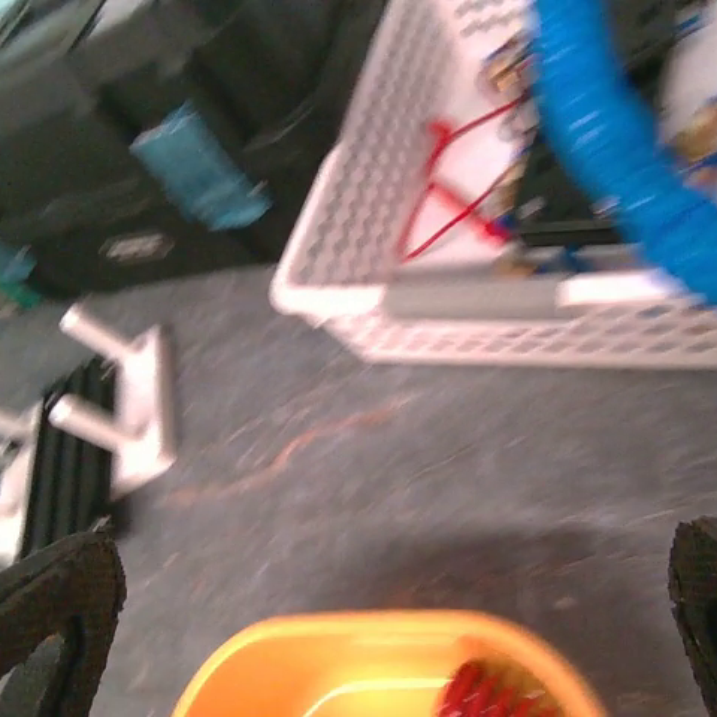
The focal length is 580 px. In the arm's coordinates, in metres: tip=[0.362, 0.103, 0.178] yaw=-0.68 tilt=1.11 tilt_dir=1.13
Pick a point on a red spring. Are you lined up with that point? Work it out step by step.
Red spring: at (475, 693)
Going straight down, the gripper lands at: (531, 640)
Gap right in the image ~ -0.031 m
Gap up in the image ~ -0.011 m
Image right, in the arm's axes = (cos(yaw), sin(yaw)) = (cos(-0.68), sin(-0.68)) = (0.778, -0.629)
Image up, in the arm's axes = (-sin(yaw), cos(yaw)) = (0.629, 0.778)
Move = gap right * image right + gap up * image up = -0.031 * (0.778, -0.629) + (-0.011) * (0.629, 0.778) = (-0.031, 0.011) m
Target = tip + move = (0.362, 0.103) + (-0.031, 0.011) = (0.331, 0.114) m
Length of the move = sqrt((-0.031)**2 + 0.011**2) = 0.033 m
Lined up (within 0.02 m)? 0.033 >= 0.02, so no
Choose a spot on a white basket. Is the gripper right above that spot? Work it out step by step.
White basket: at (339, 268)
Going straight down, the gripper lands at: (531, 640)
Gap right in the image ~ -0.081 m
Gap up in the image ~ 0.191 m
Image right, in the arm's axes = (cos(yaw), sin(yaw)) = (cos(-0.68), sin(-0.68)) = (0.778, -0.629)
Image up, in the arm's axes = (-sin(yaw), cos(yaw)) = (0.629, 0.778)
Move = gap right * image right + gap up * image up = -0.081 * (0.778, -0.629) + 0.191 * (0.629, 0.778) = (0.057, 0.200) m
Target = tip + move = (0.362, 0.103) + (0.057, 0.200) = (0.419, 0.303) m
Length of the move = sqrt(0.057**2 + 0.200**2) = 0.208 m
Lined up (within 0.02 m)? 0.208 >= 0.02, so no
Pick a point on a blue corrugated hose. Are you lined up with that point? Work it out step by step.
Blue corrugated hose: at (598, 126)
Going straight down, the gripper lands at: (531, 640)
Gap right in the image ~ 0.058 m
Gap up in the image ~ 0.156 m
Image right, in the arm's axes = (cos(yaw), sin(yaw)) = (cos(-0.68), sin(-0.68)) = (0.778, -0.629)
Image up, in the arm's axes = (-sin(yaw), cos(yaw)) = (0.629, 0.778)
Move = gap right * image right + gap up * image up = 0.058 * (0.778, -0.629) + 0.156 * (0.629, 0.778) = (0.143, 0.085) m
Target = tip + move = (0.362, 0.103) + (0.143, 0.085) = (0.505, 0.188) m
Length of the move = sqrt(0.143**2 + 0.085**2) = 0.166 m
Lined up (within 0.02 m)? 0.166 >= 0.02, so no
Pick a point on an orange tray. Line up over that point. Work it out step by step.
Orange tray: at (345, 663)
Going straight down, the gripper lands at: (531, 640)
Gap right in the image ~ -0.088 m
Gap up in the image ~ 0.002 m
Image right, in the arm's axes = (cos(yaw), sin(yaw)) = (cos(-0.68), sin(-0.68)) = (0.778, -0.629)
Image up, in the arm's axes = (-sin(yaw), cos(yaw)) = (0.629, 0.778)
Move = gap right * image right + gap up * image up = -0.088 * (0.778, -0.629) + 0.002 * (0.629, 0.778) = (-0.067, 0.057) m
Target = tip + move = (0.362, 0.103) + (-0.067, 0.057) = (0.295, 0.160) m
Length of the move = sqrt((-0.067)**2 + 0.057**2) = 0.088 m
Lined up before the move (within 0.02 m)? 0.088 >= 0.02, so no
